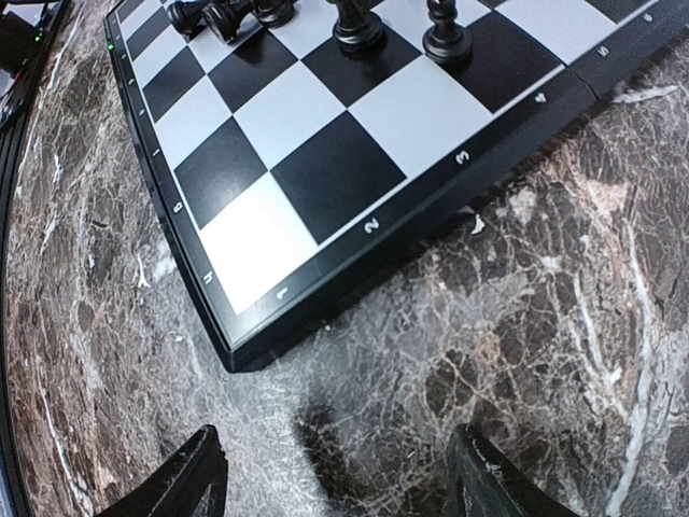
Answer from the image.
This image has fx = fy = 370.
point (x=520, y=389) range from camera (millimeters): 93
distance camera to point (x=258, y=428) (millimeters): 118
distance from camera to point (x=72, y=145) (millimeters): 199
